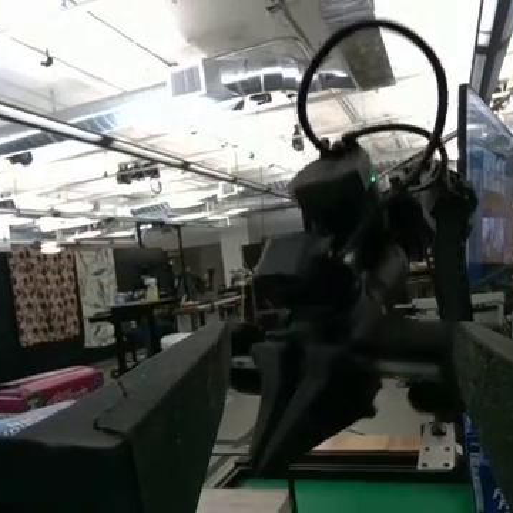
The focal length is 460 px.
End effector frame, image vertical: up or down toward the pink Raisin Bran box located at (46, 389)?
Head down to aim at the pink Raisin Bran box.
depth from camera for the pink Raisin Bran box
Roughly 31.9 cm.
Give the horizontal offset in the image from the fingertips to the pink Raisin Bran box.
Best guess: 18.9 cm left.
